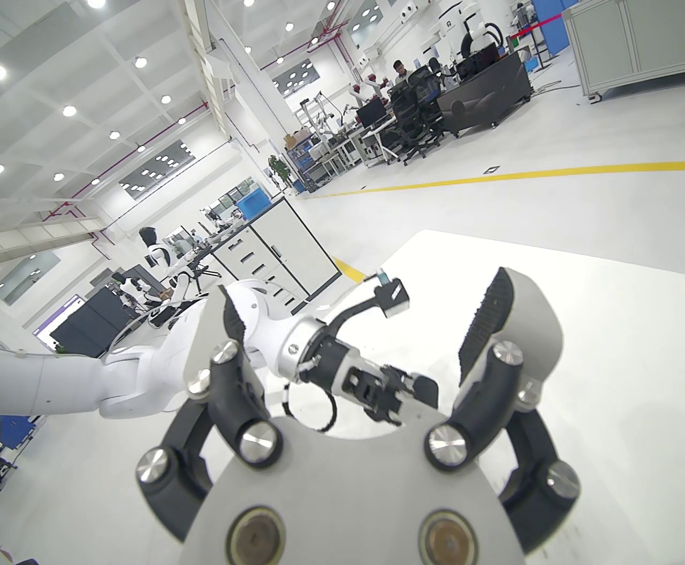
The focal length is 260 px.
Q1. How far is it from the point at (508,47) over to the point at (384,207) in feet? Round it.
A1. 10

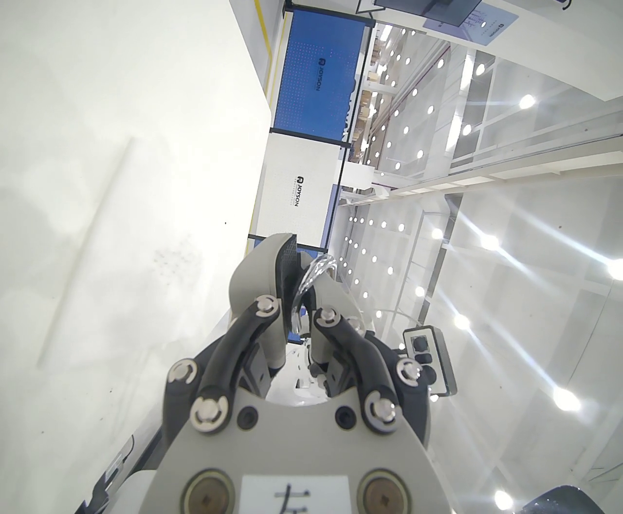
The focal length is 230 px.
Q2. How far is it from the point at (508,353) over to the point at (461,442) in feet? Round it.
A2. 9

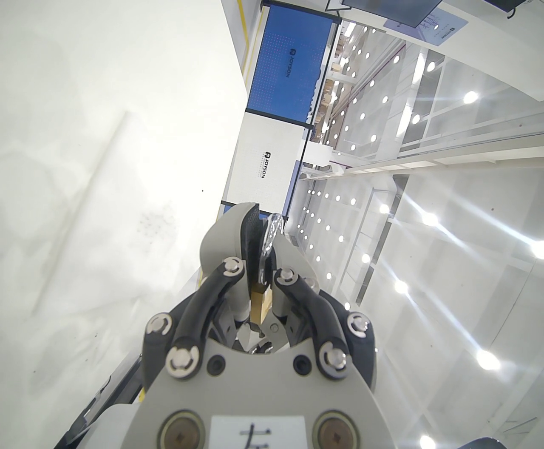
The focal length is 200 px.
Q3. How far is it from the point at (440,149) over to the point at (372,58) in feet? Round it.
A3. 14

